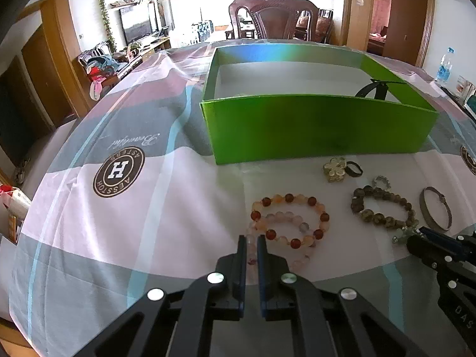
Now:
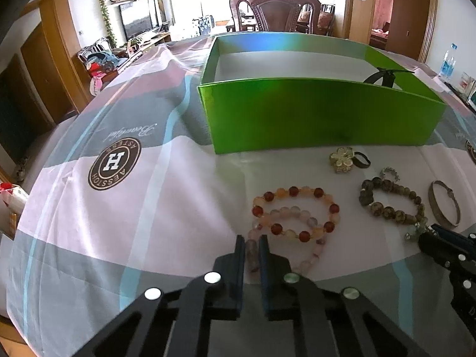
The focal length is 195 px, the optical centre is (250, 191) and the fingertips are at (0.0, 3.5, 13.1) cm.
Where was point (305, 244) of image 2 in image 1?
[296, 250]
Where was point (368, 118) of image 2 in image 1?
[361, 129]
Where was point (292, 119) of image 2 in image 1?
[288, 132]
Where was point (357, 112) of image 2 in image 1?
[350, 123]
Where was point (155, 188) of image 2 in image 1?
[159, 196]
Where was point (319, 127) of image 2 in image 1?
[315, 138]
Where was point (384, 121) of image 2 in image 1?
[376, 131]
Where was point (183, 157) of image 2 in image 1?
[186, 167]
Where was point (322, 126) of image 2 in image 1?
[317, 138]
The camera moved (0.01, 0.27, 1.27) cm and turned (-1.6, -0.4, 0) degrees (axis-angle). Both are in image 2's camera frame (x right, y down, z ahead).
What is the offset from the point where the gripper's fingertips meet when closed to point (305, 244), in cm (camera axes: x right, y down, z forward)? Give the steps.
Match in image 1: (296, 250)
Lens distortion: small
Corrected for the turn = (296, 250) rotated by (1.6, 0.4, 0) degrees = (297, 244)
Parallax in x = 297 - 305 = -8 px, too small to triangulate
Depth by eye ≈ 12.9 cm
Right of the camera ≈ 3.8 cm
Down from the camera ≈ 3.7 cm
From the fingertips = (right, down, depth) - fingertips = (3.8, 3.7, 12.9) - (0.0, 3.5, 13.1) = (3.8, 0.2, -0.2) cm
Is that point where the fingertips would close? maybe
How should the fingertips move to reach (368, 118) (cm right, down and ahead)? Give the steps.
Match in image 1: (361, 129)
Lens distortion: too large to triangulate
Depth by eye ≈ 14.9 cm
Right of the camera ≈ 11.1 cm
Down from the camera ≈ -6.8 cm
From the fingertips = (right, down, depth) - fingertips = (11.1, -6.8, 14.9) - (0.0, 3.5, 13.1) = (11.1, -10.3, 1.8) cm
Is that point where the fingertips would close? no
